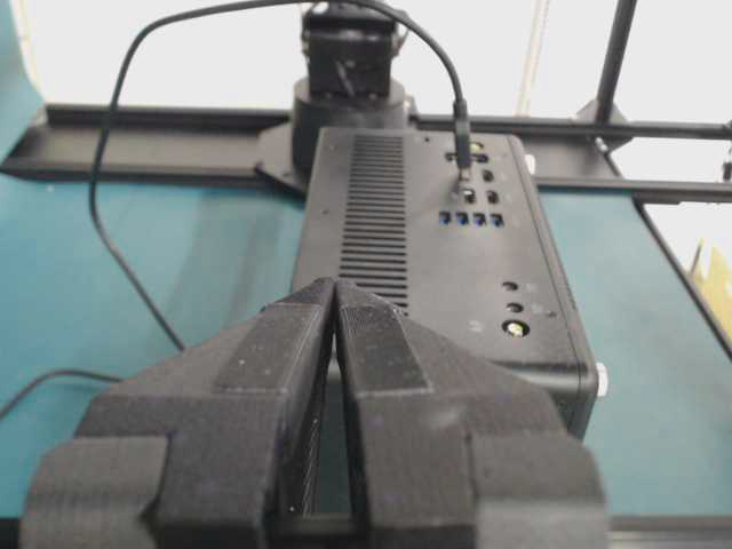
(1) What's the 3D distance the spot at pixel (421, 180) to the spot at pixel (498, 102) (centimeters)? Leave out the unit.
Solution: 67.2
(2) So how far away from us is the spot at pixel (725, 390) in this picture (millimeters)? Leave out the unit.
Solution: 515
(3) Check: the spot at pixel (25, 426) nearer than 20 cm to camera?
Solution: no
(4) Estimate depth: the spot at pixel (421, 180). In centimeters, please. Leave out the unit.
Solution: 39.4
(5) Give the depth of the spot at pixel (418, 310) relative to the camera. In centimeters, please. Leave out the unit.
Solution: 29.9
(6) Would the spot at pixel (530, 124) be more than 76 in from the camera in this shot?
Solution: no
